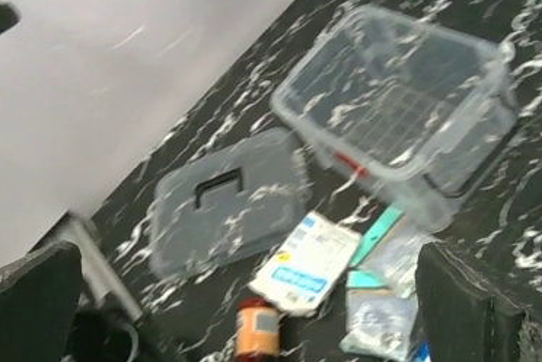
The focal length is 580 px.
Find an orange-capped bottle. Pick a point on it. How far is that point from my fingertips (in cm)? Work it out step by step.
Where the fingertips would meet: at (248, 249), depth ~ 14.9 cm
Orange-capped bottle: at (257, 318), depth ~ 59.5 cm
Ahead = object depth - fingertip depth = 59.5 - 14.9 = 44.6 cm
Right of the fingertips ~ -1.5 cm
Down from the fingertips ~ 12.2 cm
Distance = sqrt(ahead**2 + right**2 + down**2) = sqrt(44.6**2 + (-1.5)**2 + 12.2**2) = 46.3 cm
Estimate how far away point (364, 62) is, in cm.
72.4
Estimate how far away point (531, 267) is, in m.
0.530
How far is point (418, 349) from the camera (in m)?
0.522
